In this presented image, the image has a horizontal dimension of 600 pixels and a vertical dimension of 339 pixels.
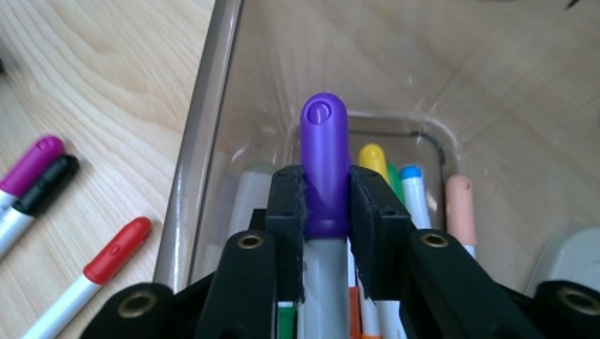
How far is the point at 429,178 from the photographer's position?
0.725 ft

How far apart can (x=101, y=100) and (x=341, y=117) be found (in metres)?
0.218

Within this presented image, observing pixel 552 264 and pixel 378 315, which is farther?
pixel 552 264

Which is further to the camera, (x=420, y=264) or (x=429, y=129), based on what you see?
(x=429, y=129)

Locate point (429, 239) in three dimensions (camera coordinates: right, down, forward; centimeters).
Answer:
(3.0, 1.6, 7.2)

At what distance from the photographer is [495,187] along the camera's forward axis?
0.718 ft

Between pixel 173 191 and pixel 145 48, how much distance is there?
22.2 centimetres

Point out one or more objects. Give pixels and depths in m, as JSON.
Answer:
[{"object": "purple-capped marker", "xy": [324, 163], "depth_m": 0.109}]

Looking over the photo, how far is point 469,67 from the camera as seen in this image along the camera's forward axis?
0.247 meters

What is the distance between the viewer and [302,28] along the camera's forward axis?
0.261 m

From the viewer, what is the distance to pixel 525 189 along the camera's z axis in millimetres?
218

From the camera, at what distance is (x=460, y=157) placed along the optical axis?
8.88 inches

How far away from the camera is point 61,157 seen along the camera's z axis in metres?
0.217

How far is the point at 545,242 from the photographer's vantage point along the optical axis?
0.207 m

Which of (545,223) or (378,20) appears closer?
(545,223)

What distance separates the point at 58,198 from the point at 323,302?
21.9 cm

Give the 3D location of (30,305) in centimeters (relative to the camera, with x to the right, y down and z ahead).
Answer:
(-17.5, 8.9, 19.9)

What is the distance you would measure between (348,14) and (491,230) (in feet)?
0.673
